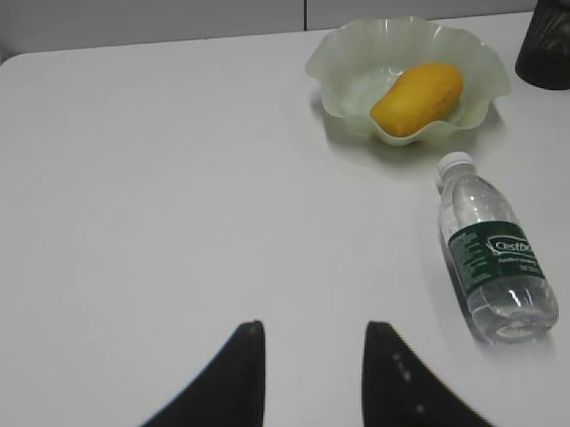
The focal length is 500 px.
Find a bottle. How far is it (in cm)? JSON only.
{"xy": [511, 304], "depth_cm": 35.5}
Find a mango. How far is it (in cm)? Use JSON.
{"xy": [424, 95], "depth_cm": 50.2}
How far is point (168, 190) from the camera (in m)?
0.49
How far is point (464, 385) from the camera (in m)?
0.36
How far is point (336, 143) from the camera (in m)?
0.54
